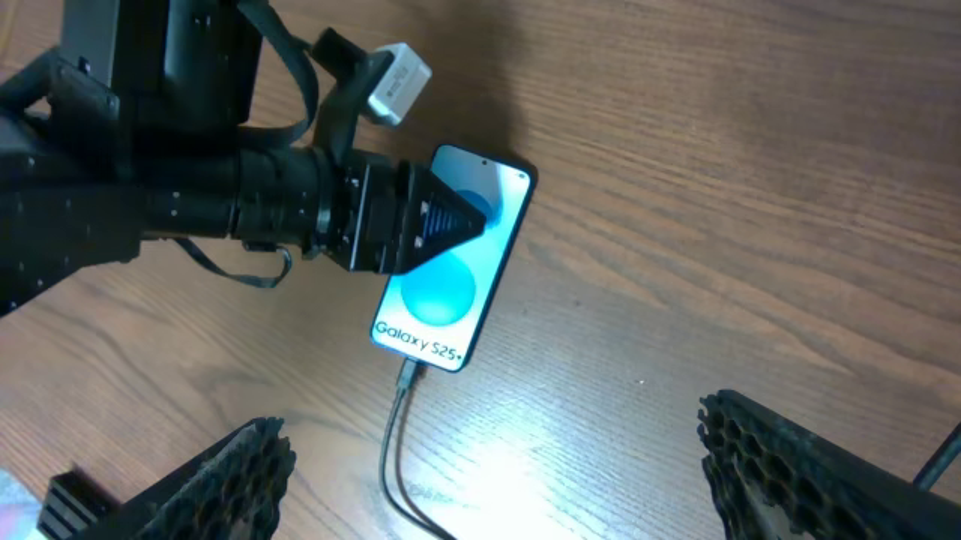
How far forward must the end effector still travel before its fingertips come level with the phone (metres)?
About 0.250 m.
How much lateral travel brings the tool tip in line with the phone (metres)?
0.031 m to the left.
